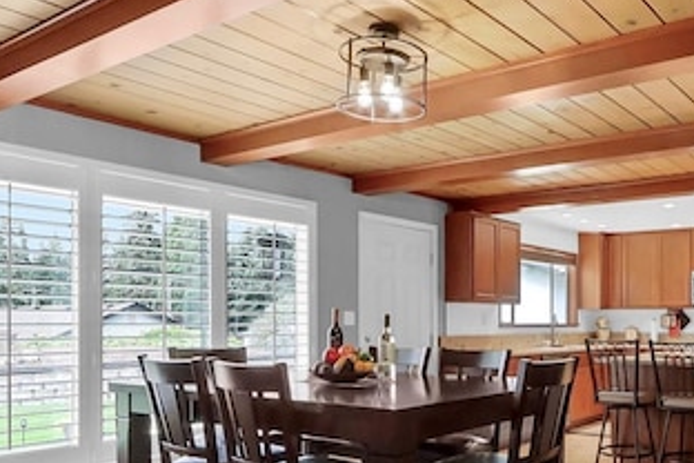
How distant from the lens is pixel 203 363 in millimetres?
2496

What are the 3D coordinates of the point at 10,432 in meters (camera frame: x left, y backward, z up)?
(1.56, -3.63, -0.98)

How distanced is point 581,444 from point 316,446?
3.82 metres

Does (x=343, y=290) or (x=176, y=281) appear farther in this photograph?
(x=343, y=290)

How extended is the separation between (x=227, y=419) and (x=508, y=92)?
1.74 metres

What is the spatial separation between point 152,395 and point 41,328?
3.77 ft

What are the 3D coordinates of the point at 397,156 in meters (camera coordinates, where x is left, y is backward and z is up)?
(-0.35, -4.74, 0.48)

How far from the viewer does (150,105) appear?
390 cm

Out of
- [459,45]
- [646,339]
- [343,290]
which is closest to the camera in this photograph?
[459,45]

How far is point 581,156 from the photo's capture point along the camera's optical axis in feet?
13.7

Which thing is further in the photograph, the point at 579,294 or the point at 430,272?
the point at 579,294

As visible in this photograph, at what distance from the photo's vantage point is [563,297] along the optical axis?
26.9 ft

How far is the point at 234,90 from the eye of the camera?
356 centimetres

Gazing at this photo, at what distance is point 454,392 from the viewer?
242cm

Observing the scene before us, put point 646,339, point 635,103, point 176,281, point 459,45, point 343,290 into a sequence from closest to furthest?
point 459,45 → point 635,103 → point 176,281 → point 343,290 → point 646,339

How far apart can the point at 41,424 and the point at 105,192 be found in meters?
1.23

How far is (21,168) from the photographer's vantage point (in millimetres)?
3817

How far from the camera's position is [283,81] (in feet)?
11.2

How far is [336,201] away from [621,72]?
2.87m

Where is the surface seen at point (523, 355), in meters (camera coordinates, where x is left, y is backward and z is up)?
(-1.69, -6.45, -1.17)

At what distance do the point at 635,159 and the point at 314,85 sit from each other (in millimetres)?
1949

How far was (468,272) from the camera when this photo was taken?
5942 millimetres

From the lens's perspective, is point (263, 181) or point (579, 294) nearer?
point (263, 181)
